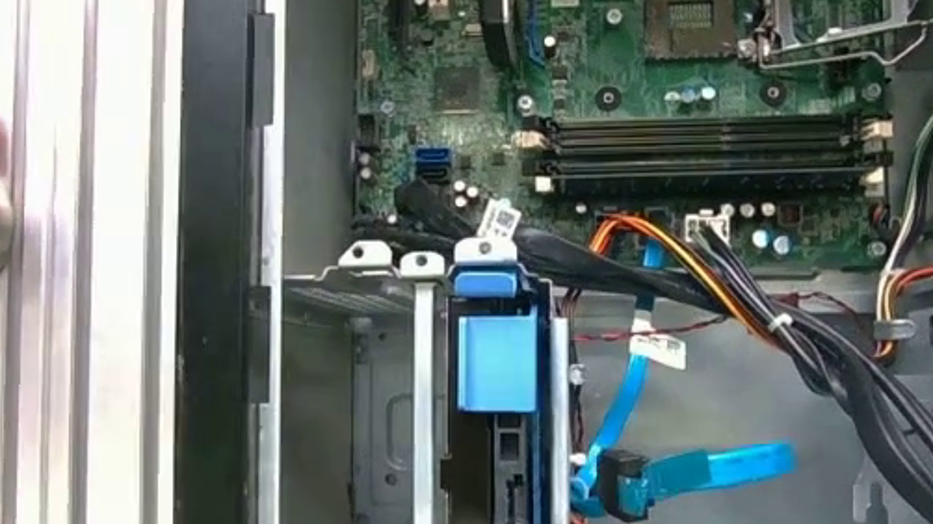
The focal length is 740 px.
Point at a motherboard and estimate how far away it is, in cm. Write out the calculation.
Location: (562, 65)
Endpoints: (359, 77), (885, 77)
Apparent size = 885 - 359 = 526 px
True size ≈ 24.1 cm
Distance from the camera = focal length · true size / apparent size = 740 · 24.1 / 526 = 33.9 cm
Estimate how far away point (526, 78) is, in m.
0.348
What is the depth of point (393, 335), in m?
0.363
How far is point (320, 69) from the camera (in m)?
0.294
